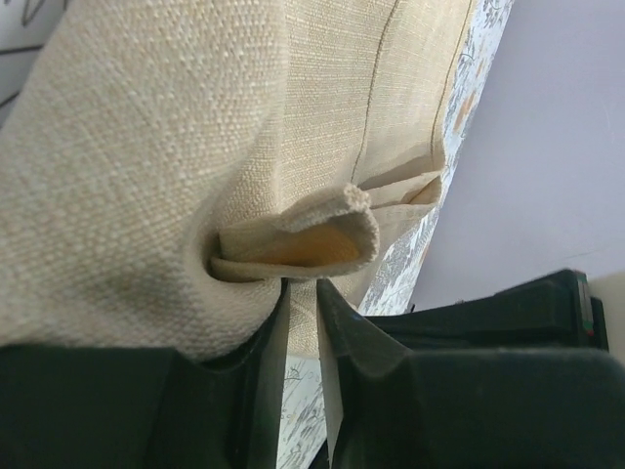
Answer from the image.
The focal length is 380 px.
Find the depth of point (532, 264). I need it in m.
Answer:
0.579 metres
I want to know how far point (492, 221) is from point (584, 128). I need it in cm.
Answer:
16.7 centimetres
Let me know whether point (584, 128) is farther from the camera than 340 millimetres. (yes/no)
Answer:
yes
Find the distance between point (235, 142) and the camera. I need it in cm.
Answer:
7.2 centimetres
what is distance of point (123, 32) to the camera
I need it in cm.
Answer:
5.5 centimetres
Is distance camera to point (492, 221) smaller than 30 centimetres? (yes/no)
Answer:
no
